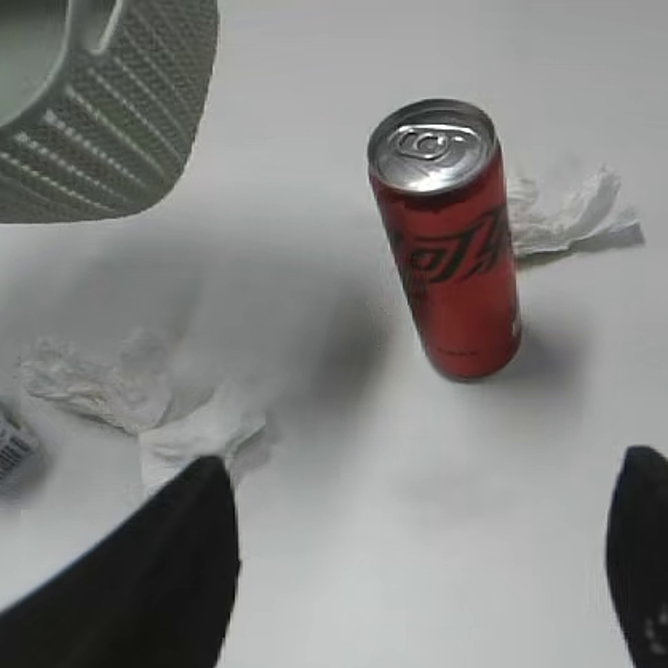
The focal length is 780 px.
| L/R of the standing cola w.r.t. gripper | right |
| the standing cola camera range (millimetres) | 320 |
